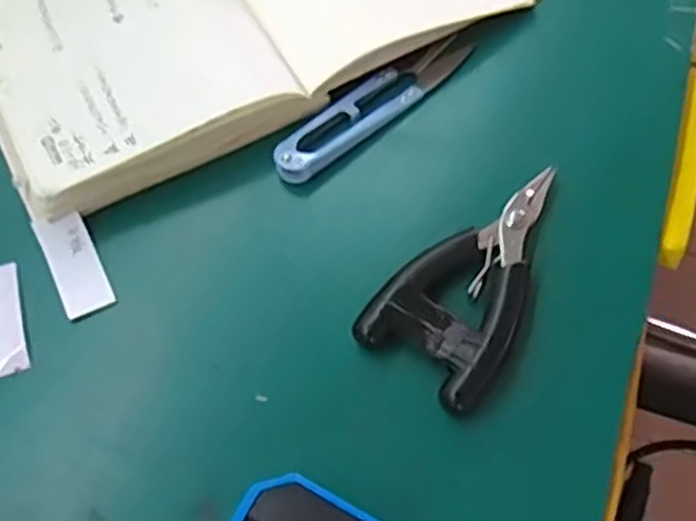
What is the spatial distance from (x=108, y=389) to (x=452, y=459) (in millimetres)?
122

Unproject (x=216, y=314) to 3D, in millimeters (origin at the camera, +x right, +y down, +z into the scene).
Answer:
(-49, 20, 281)

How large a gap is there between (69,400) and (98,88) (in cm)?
12.7

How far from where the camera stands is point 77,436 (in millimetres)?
259

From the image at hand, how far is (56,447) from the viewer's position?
0.844ft

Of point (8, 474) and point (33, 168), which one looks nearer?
point (8, 474)

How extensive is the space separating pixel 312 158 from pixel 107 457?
0.137 m

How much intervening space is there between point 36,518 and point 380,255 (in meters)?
0.152

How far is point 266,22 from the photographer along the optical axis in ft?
1.102

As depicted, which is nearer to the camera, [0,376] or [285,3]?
[0,376]

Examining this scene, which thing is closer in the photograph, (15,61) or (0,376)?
(0,376)

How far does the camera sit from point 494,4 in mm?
336

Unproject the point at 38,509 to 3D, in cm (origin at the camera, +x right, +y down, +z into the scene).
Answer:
(-10.1, 8.1, 24.7)

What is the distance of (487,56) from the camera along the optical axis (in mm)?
335

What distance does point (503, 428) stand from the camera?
0.259 m

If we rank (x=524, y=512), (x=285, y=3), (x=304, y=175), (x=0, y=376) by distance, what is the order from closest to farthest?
(x=524, y=512) → (x=0, y=376) → (x=304, y=175) → (x=285, y=3)

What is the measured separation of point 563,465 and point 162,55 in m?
0.226

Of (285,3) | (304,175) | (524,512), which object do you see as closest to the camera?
(524,512)

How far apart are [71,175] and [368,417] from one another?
5.69 inches

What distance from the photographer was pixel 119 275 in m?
0.288

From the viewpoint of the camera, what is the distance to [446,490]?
24.4 centimetres

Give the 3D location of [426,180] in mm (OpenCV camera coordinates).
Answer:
(33, -33, 311)

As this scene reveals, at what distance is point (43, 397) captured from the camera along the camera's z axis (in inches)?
10.50
